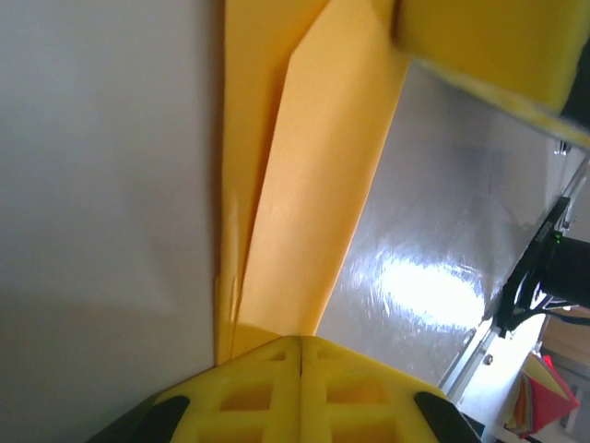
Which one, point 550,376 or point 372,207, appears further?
point 550,376

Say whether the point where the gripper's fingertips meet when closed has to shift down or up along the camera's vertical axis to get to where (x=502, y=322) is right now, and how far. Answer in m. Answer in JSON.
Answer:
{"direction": "down", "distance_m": 0.058}

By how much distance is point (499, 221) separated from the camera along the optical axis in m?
0.228

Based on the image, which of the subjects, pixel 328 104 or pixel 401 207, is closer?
pixel 328 104

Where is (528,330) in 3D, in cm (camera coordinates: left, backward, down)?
(-36.5, -56.2, 17.2)

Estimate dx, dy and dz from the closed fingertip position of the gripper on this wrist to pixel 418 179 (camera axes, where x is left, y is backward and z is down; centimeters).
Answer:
(-4.0, -3.0, -4.9)

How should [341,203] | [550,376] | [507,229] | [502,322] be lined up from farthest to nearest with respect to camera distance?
[550,376] → [502,322] → [507,229] → [341,203]

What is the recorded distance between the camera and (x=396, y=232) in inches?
4.80

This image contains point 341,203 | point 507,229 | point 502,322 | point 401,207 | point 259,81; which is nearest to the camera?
point 259,81

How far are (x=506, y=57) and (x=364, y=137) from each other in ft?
0.106

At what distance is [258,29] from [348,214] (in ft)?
0.161

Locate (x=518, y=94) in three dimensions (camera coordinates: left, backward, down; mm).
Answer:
(-44, -71, -25)

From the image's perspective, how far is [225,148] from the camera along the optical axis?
0.061 metres

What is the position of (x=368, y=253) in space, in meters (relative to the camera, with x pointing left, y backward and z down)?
(-0.022, -0.111, 0.010)

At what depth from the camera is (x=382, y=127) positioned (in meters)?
0.092

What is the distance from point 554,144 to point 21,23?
14.06 inches

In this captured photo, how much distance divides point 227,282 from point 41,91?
42 mm

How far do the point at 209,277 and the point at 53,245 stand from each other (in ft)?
0.088

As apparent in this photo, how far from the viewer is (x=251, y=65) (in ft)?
0.197

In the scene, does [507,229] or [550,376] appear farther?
[550,376]

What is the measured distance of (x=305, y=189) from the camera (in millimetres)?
78

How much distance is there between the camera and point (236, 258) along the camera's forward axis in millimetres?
70

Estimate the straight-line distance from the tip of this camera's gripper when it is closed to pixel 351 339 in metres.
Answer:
0.031

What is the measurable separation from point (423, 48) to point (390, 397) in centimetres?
7.3

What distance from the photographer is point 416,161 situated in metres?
0.117

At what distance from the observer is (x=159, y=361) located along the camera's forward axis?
0.065 m

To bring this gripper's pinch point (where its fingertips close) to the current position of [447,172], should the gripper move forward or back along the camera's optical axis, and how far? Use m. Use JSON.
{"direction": "forward", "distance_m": 0.047}
